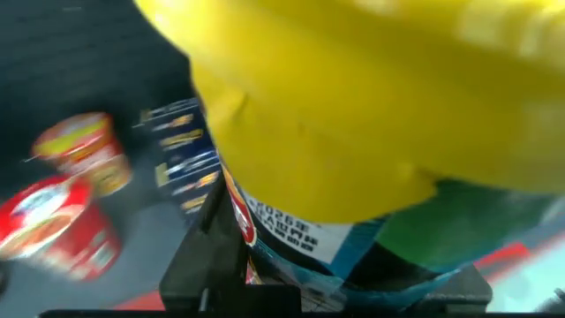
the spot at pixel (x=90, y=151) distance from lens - 0.39 metres
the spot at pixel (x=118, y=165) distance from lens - 0.44 metres
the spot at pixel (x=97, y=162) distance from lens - 0.40 metres
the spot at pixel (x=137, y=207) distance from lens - 0.43 metres
